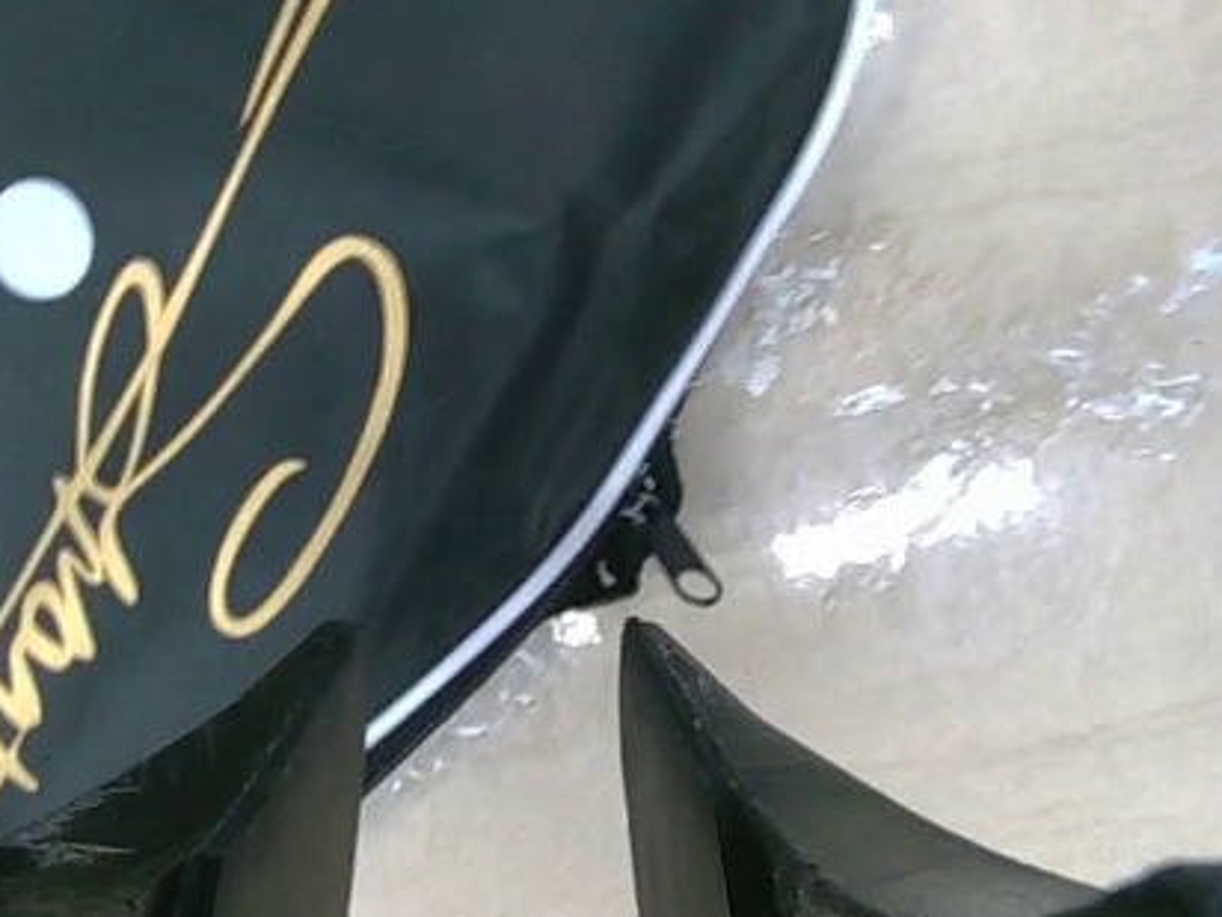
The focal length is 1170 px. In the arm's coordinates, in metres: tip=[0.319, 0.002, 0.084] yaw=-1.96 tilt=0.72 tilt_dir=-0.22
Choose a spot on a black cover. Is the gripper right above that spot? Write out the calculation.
Black cover: at (401, 146)
Going straight down, the gripper lands at: (531, 573)
Error right in the picture ≈ -0.020 m
Error up in the picture ≈ 0.067 m
Picture right, in the arm's axes = (cos(yaw), sin(yaw)) = (cos(-1.96), sin(-1.96)) = (-0.379, -0.925)
Picture up, in the arm's axes = (-sin(yaw), cos(yaw)) = (0.925, -0.379)
Move = error right * picture right + error up * picture up = -0.020 * (-0.379, -0.925) + 0.067 * (0.925, -0.379) = (0.070, -0.007) m
Goal = tip + move = (0.319, 0.002) + (0.070, -0.007) = (0.389, -0.005) m
Length of the move = sqrt(0.070^2 + (-0.007)^2) = 0.070 m
Lined up (within 0.02 m)? 0.070 >= 0.02, so no
